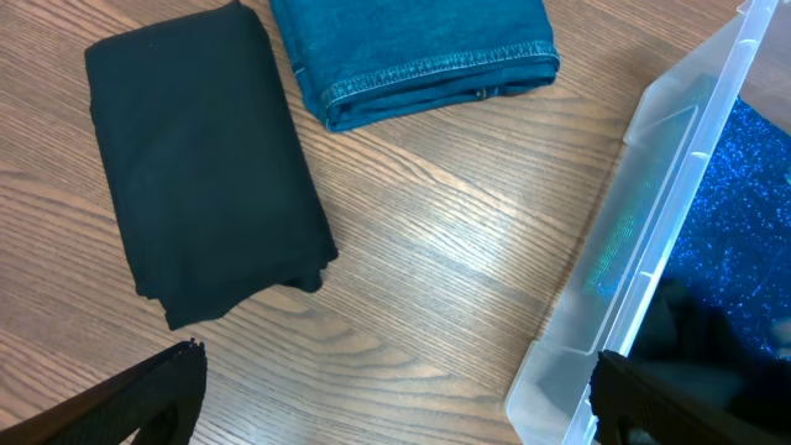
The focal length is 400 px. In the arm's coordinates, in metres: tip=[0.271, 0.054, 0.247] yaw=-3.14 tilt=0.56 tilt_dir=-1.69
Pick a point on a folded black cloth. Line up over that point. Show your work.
Folded black cloth: pixel (204, 186)
Spot straight below the gripper: (371, 292)
Gap right in the picture ≈ -0.129 m
Gap up in the picture ≈ 0.080 m
Picture right, in the arm's axes = (cos(yaw), sin(yaw)) = (cos(-3.14), sin(-3.14)) = (-1.000, -0.002)
Picture up, in the arm's axes = (-sin(yaw), cos(yaw)) = (0.002, -1.000)
Move = gap right × picture right + gap up × picture up = -0.129 × (-1.000, -0.002) + 0.080 × (0.002, -1.000) = (0.129, -0.080) m
New position = tip + move = (0.271, 0.054) + (0.129, -0.080) = (0.400, -0.026) m
Length of the move = √(0.129² + (-0.080)²) = 0.152 m
Lined up before moving (within 0.02 m)? 0.152 ≥ 0.02, so no
